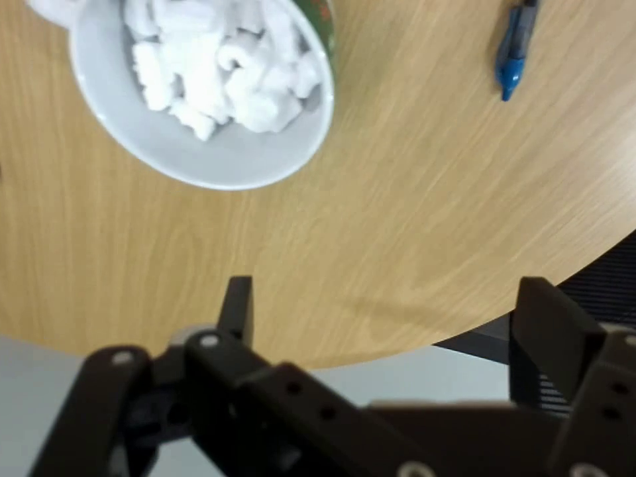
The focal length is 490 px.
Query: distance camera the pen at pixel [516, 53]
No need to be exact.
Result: approximately 28 cm
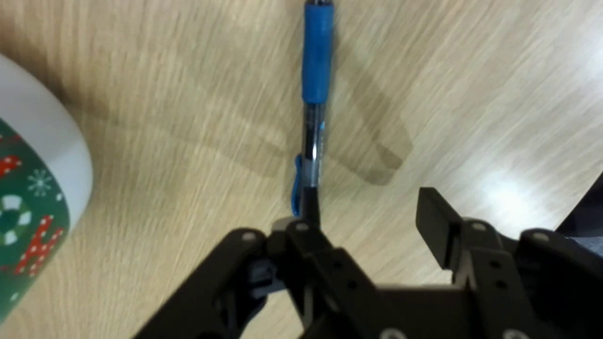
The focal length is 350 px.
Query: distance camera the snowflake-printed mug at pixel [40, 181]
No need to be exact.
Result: approximately 13 cm
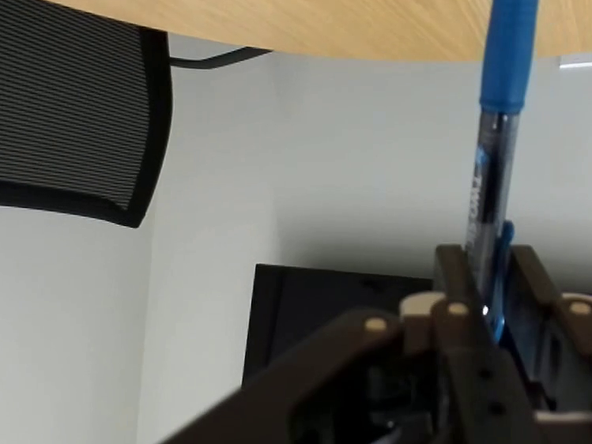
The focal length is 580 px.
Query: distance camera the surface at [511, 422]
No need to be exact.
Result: approximately 8 cm
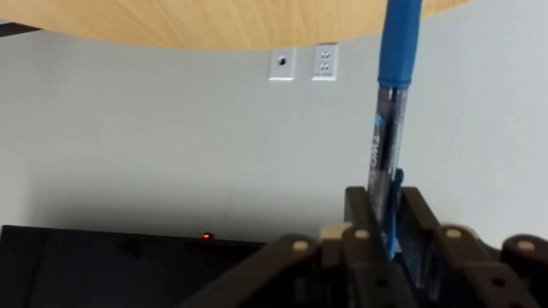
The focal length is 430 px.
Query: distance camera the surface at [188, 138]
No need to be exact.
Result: approximately 140 cm
